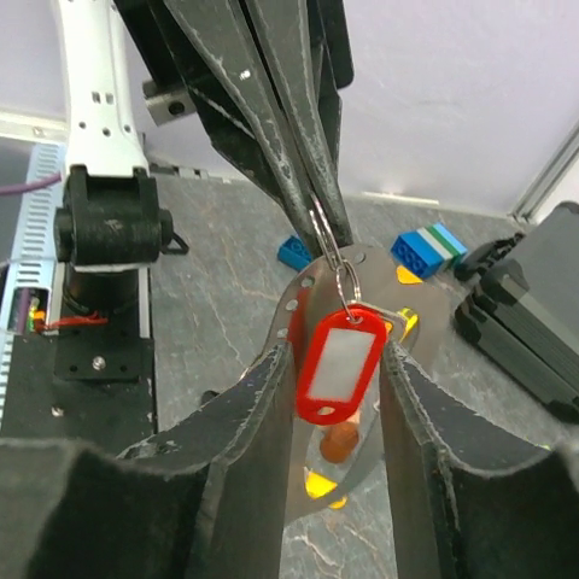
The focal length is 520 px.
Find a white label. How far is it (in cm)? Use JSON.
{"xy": [346, 346], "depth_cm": 15.3}
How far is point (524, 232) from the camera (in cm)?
94.0
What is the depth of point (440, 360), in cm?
63.3
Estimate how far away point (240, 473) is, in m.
0.07
